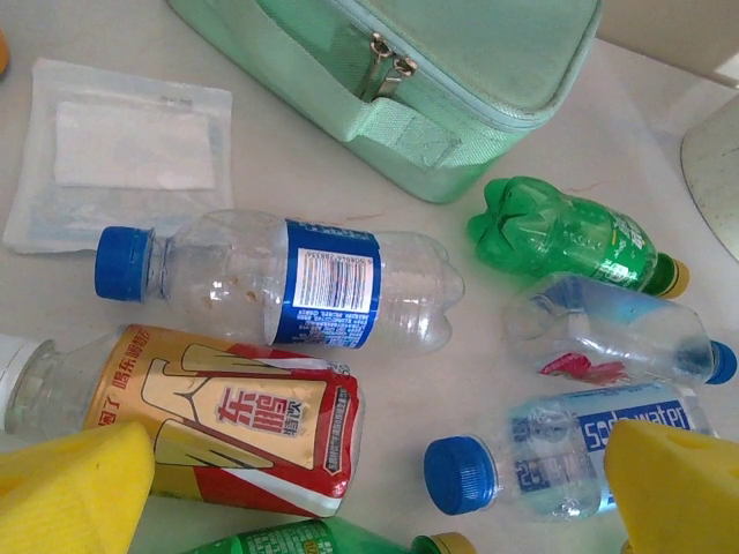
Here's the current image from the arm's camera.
Question: Assuming identical actual sizes, which would cover more pixels: the green bottle seen at column 537, row 231 or the blue-capped bottle seen at column 260, row 277?
Answer: the blue-capped bottle

Question: From the camera, which is not to the right of the other, the blue-capped bottle seen at column 260, row 277 or the green bottle seen at column 537, row 231?
Answer: the blue-capped bottle

Question: To touch the green bottle seen at column 537, row 231, would the camera have to travel farther than the blue-capped bottle seen at column 260, row 277 is from it?
Answer: yes

Question: If a person looks straight into the lens, is the blue-capped bottle seen at column 260, row 277 on their right side relative to the green bottle seen at column 537, row 231?
Answer: yes

